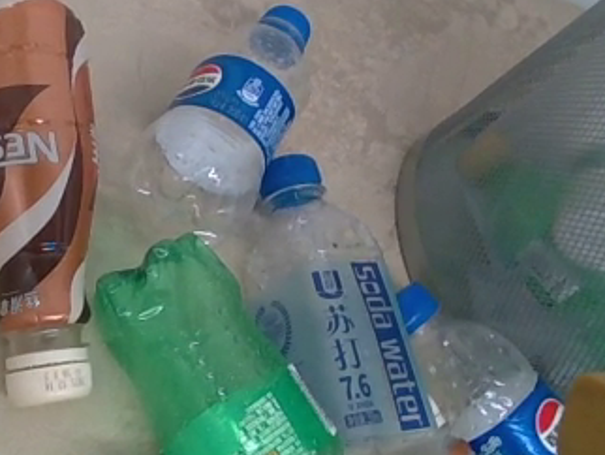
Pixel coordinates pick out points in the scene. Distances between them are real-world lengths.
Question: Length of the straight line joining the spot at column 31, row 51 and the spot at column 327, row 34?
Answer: Approx. 26.3 centimeters.

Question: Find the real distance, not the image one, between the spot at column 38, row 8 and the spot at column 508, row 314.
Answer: Approx. 27.5 centimeters.

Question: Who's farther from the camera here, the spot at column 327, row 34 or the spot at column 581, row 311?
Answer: The spot at column 327, row 34.

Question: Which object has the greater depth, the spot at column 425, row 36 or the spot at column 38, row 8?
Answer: The spot at column 425, row 36.

